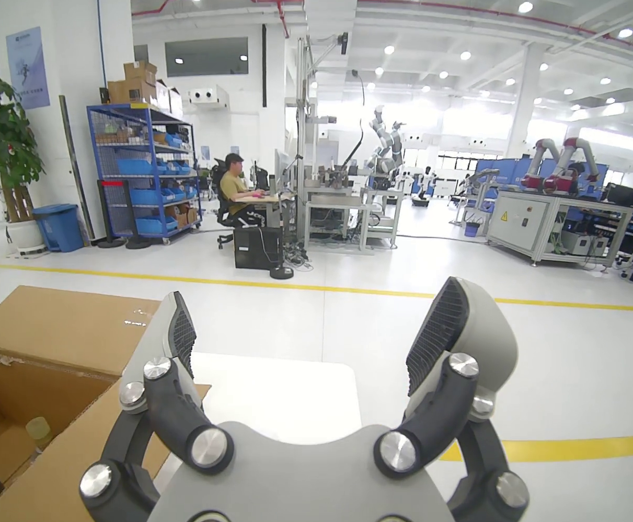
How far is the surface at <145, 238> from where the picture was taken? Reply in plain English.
Relative to the camera, the surface at <145, 238> sits at a depth of 10.0 feet.

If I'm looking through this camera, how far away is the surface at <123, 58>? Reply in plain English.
Measured from the camera, the surface at <123, 58> is 9.6 feet away.

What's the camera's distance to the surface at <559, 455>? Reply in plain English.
The surface at <559, 455> appears at a camera distance of 3.0 feet.

